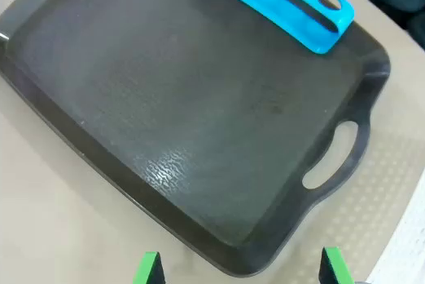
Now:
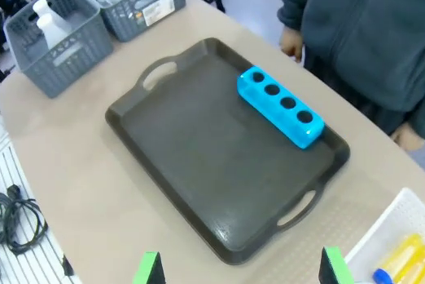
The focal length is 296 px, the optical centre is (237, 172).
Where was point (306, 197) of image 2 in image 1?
[340, 133]
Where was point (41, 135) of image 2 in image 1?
out of view
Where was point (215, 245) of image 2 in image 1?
[206, 246]
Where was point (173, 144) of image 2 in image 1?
[96, 68]
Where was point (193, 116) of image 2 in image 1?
[125, 16]
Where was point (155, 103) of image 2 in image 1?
[60, 8]
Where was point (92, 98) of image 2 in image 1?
out of view
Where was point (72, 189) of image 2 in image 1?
out of view
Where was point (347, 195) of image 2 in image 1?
[389, 126]
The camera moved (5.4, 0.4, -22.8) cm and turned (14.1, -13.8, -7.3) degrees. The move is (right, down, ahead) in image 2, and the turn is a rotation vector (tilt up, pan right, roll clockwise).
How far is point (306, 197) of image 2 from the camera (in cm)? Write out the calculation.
In image 1: (340, 133)
Lens distortion: too large to triangulate
Estimated depth ≈ 48.0 cm
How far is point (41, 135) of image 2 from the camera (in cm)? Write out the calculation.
In image 1: out of view, so can't triangulate
Estimated depth ≈ 56.4 cm
